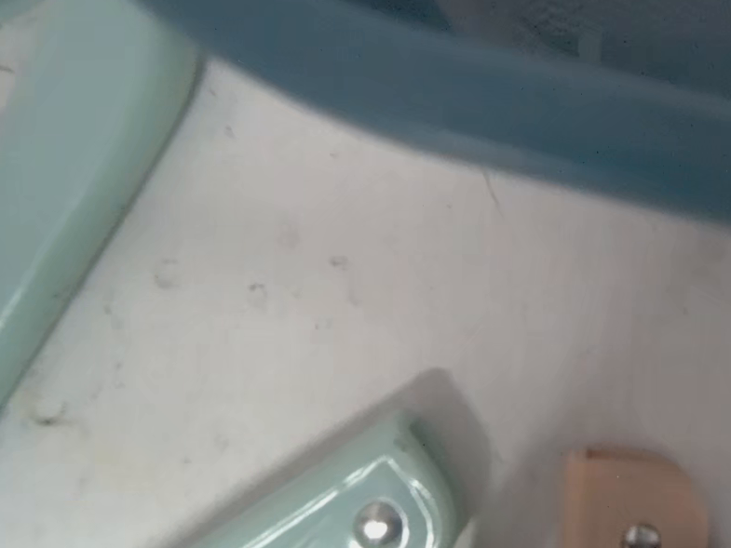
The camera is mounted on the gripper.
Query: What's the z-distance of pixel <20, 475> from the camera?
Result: 4.9 in.
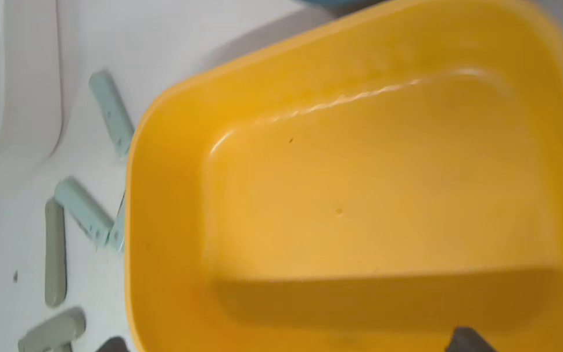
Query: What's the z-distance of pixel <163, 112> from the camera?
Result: 9.8 in.
